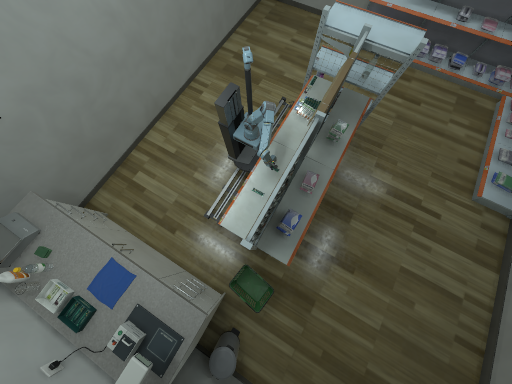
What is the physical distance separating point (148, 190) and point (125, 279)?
4.768 ft

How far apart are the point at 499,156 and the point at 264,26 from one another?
13.699ft

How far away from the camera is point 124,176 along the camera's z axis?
2.66 meters

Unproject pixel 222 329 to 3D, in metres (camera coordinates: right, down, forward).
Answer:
(-0.375, 1.541, 2.090)

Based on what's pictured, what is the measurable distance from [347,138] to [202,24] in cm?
283.0

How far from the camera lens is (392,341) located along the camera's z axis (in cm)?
202.7

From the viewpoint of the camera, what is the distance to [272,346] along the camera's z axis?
203.4 centimetres

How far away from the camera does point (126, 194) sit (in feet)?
8.47

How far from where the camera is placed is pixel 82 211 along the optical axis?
2.04m

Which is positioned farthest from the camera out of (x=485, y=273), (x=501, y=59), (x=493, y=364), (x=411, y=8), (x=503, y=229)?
(x=501, y=59)

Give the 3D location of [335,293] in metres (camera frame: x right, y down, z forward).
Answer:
(0.927, 1.183, 2.174)

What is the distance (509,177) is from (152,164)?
4.68m

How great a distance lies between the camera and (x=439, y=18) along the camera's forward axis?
8.539 feet

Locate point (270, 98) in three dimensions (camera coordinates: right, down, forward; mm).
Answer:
(235, -1514, 3020)

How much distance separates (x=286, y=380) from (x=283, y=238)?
1.67 metres

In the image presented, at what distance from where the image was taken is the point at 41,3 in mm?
1437

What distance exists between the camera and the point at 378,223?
94.52 inches

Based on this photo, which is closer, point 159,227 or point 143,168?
point 159,227

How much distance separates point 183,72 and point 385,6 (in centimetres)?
342.4

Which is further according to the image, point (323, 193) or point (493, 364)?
point (493, 364)

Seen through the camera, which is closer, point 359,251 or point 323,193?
point 323,193

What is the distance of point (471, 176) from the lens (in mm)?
2564

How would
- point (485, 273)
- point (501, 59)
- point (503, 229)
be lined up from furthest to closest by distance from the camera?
point (501, 59), point (503, 229), point (485, 273)
